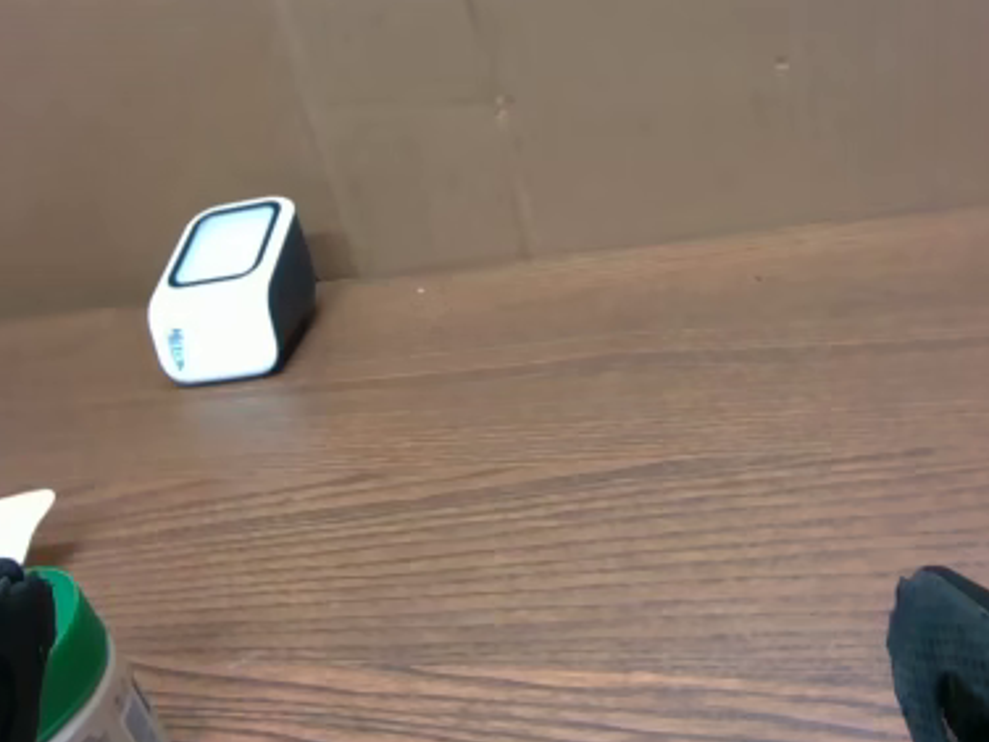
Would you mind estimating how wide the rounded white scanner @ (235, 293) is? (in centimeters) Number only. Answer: 11.8
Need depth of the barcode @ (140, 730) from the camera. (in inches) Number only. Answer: 11.4
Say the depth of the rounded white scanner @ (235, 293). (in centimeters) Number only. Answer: 56.5
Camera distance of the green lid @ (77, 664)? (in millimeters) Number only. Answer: 262
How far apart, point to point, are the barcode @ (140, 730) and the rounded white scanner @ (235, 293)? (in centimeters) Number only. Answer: 31.8
